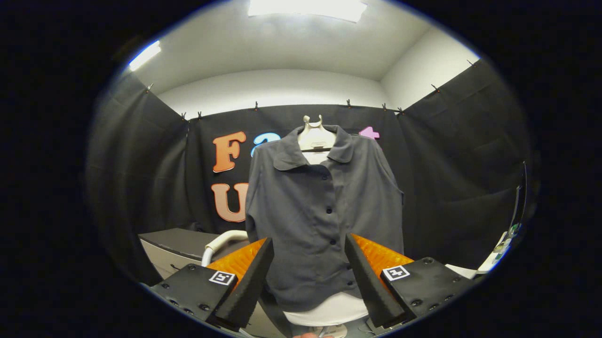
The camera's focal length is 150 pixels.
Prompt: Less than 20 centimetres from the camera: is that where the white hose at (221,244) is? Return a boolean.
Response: false

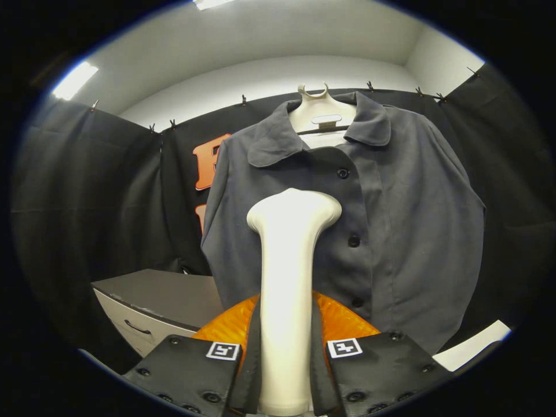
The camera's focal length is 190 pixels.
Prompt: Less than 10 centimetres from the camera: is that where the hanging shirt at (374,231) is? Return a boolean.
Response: false

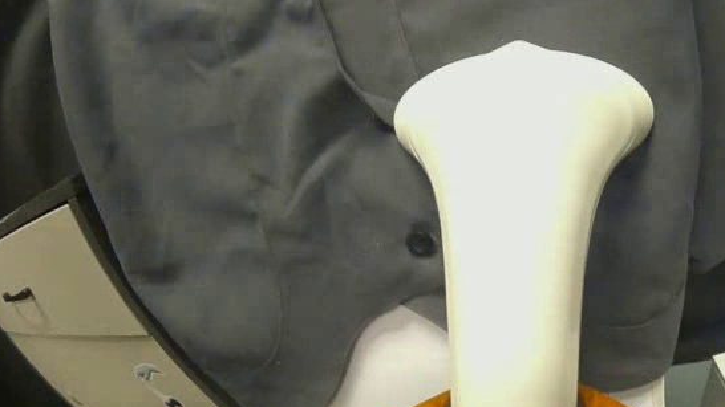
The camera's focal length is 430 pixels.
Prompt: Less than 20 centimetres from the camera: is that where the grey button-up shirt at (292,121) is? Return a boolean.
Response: false

